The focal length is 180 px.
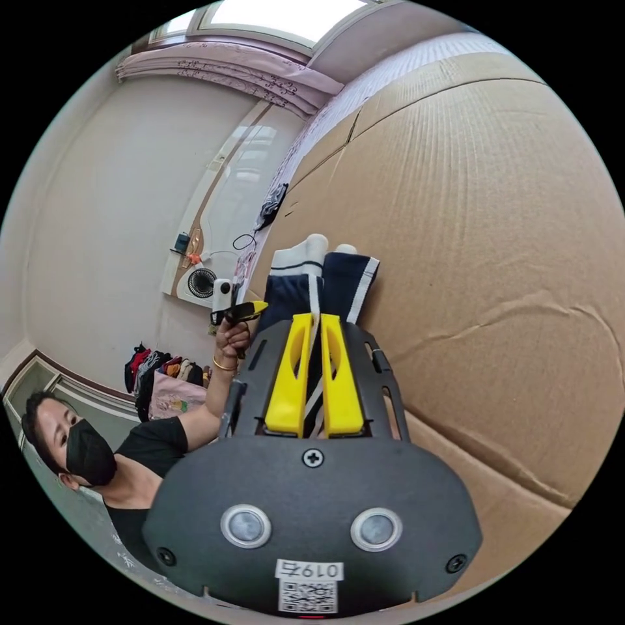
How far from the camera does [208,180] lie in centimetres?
156.9

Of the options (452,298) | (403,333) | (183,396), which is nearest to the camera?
(452,298)

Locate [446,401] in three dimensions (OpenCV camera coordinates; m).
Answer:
(0.136, 0.084, 0.142)

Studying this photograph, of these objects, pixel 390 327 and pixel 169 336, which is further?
pixel 169 336

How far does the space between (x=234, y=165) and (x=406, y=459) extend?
2.61 meters

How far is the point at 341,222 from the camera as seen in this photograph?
406 mm

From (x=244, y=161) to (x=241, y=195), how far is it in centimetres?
48.7

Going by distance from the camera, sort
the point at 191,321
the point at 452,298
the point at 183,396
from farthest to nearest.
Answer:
the point at 191,321 → the point at 183,396 → the point at 452,298

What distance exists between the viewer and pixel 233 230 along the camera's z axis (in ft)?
5.87

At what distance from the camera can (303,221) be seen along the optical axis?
25.60 inches

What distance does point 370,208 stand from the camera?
1.059 feet

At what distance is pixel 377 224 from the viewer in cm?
29.6

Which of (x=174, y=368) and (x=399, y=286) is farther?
(x=174, y=368)

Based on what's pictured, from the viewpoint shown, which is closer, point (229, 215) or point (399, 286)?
point (399, 286)

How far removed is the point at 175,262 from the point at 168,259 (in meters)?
0.12

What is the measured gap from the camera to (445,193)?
0.597ft

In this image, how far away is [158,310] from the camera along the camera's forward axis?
70.95 inches

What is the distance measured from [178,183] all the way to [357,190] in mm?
2439

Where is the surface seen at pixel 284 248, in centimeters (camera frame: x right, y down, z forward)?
(-11.7, -29.7, 75.0)

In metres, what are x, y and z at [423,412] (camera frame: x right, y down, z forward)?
(0.120, 0.103, 0.160)

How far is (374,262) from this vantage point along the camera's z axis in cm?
24.4

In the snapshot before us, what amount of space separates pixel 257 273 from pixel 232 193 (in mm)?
1415

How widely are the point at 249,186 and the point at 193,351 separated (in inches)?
86.34
